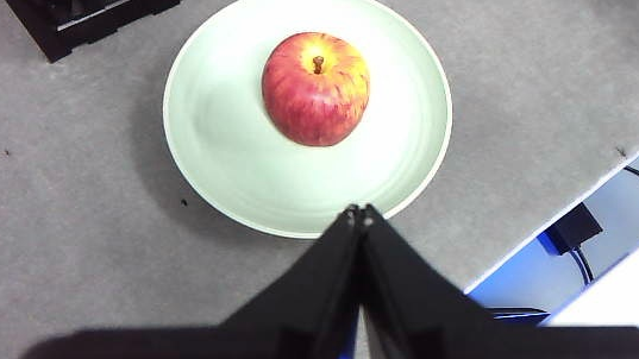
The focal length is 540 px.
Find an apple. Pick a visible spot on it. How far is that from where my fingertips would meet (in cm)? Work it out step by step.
Where the fingertips would meet: pixel (359, 222), depth ≈ 13.3 cm
Apple: pixel (317, 88), depth ≈ 33.4 cm
Forward = object depth - fingertip depth = 33.4 - 13.3 = 20.1 cm
Right of the fingertips ≈ -2.6 cm
Down from the fingertips ≈ -4.2 cm
Total distance = √(forward² + right² + down²) = √(20.1² + (-2.6)² + (-4.2)²) = 20.7 cm
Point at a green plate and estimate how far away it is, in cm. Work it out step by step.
Position in the image: (221, 126)
Opposite edges: (169, 147), (443, 71)
Size in the image = √((443 - 169)² + (147 - 71)²) = 284 px
Real size ≈ 19.7 cm
Distance from the camera = focal length × real size / size in the image = 540 × 19.7 / 284 = 37.5 cm
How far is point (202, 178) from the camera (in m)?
0.352
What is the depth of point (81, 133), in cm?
37.8
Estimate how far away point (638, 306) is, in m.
0.359
